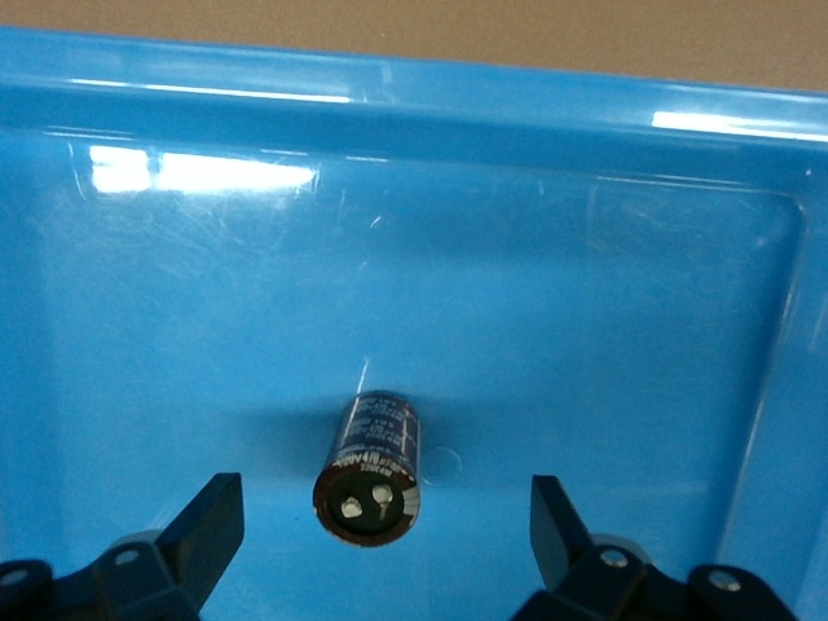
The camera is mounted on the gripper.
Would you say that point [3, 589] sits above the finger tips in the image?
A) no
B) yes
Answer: A) no
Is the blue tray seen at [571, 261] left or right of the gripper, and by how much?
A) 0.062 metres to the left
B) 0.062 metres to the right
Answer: B) 0.062 metres to the right
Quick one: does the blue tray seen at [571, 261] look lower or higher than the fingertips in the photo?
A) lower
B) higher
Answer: B) higher
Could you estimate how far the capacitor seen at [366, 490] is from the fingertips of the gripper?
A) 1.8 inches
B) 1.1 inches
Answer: B) 1.1 inches
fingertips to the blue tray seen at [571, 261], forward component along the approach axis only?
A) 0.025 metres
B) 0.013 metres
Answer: B) 0.013 metres
